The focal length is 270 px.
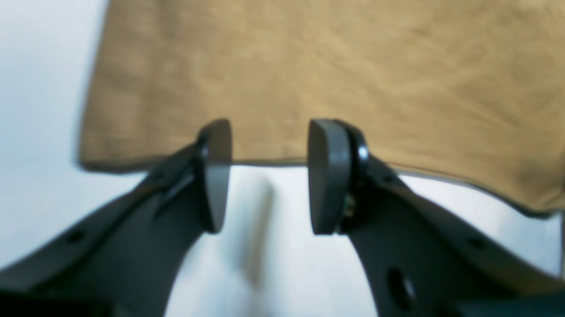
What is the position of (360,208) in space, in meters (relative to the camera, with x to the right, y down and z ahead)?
(0.025, 0.016, 0.088)

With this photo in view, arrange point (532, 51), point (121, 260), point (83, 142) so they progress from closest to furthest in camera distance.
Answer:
point (121, 260) < point (83, 142) < point (532, 51)

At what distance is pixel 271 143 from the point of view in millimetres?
151

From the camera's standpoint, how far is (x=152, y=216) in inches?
2.81

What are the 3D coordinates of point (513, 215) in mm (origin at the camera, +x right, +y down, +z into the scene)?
(184, 45, 223)

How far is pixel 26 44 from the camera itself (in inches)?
4.40

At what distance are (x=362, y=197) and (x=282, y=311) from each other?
0.10 meters

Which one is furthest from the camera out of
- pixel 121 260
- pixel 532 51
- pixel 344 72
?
pixel 532 51

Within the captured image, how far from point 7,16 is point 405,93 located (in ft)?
0.71

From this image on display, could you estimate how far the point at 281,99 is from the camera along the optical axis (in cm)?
15.4

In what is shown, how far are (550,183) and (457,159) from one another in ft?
0.36

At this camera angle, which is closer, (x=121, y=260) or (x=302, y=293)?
(x=121, y=260)

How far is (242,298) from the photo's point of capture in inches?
5.73

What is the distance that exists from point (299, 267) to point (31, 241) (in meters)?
0.13

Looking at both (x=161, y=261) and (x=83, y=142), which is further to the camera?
(x=83, y=142)

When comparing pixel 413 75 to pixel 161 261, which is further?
pixel 413 75

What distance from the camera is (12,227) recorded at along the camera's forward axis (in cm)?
11.0

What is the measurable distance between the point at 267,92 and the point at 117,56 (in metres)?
0.07

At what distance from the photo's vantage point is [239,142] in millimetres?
145

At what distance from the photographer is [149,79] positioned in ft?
0.42

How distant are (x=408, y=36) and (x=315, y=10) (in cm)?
7.1

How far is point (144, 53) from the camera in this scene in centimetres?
12.9

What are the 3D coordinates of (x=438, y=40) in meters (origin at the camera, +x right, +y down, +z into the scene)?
(0.112, -0.085, 0.198)
